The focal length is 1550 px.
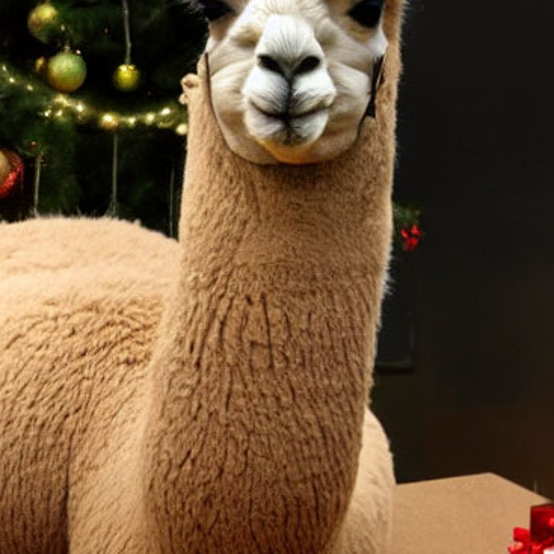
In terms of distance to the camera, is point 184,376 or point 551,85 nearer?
point 184,376

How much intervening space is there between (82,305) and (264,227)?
46 centimetres

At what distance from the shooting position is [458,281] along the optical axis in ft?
12.1

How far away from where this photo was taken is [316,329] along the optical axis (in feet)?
4.73

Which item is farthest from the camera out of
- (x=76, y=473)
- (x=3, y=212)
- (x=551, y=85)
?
(x=551, y=85)

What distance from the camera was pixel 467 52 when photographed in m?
3.59

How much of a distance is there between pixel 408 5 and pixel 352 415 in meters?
2.12

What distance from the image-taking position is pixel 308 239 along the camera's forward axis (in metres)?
1.43

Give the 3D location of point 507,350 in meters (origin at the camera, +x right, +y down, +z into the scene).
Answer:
(0.56, 0.18, 3.77)

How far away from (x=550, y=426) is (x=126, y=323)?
229 cm

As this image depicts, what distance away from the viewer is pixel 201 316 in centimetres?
147

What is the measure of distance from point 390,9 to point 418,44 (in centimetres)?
209

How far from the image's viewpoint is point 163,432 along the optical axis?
150 cm

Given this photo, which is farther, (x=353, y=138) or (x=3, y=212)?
(x=3, y=212)

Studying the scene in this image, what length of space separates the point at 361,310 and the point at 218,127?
22cm

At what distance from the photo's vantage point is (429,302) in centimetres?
366

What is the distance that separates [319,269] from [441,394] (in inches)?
90.8

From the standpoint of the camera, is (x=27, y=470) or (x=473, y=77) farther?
(x=473, y=77)

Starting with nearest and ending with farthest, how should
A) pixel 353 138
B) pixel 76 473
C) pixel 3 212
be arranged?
pixel 353 138 → pixel 76 473 → pixel 3 212

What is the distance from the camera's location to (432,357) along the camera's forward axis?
3.68 m

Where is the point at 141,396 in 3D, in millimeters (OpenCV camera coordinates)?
(-147, 129, 1696)

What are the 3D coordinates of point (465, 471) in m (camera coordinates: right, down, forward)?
(0.45, 0.47, 3.75)

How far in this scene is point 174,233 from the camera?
10.9ft
